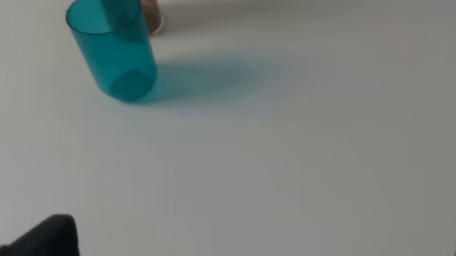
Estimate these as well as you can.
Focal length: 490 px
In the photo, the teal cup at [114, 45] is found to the left of the gripper.
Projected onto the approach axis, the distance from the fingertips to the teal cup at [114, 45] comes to 31.6 cm.
